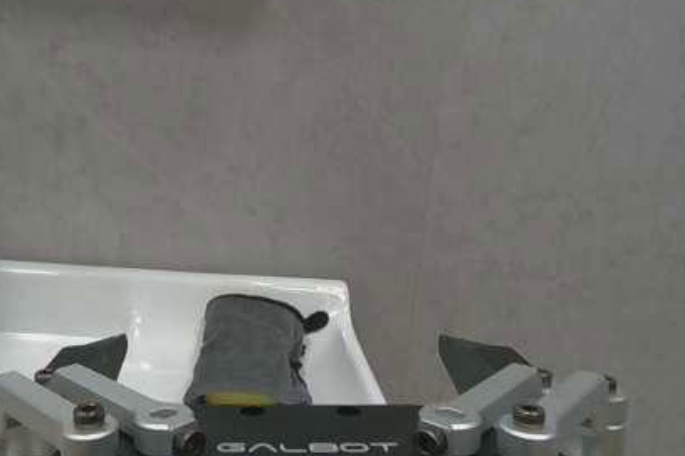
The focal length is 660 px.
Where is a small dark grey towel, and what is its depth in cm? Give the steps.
Position in the image: (254, 334)
Opposite edges: (202, 346), (299, 366)
Span in the image = √((299 - 202)² + (366 - 346)²) = 99 px
True span ≈ 8.8 cm
Distance from the camera = focal length · true span / span in the image = 660 · 8.8 / 99 = 58.7 cm
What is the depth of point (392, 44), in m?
0.652
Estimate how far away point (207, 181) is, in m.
0.669
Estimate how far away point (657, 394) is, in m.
0.752
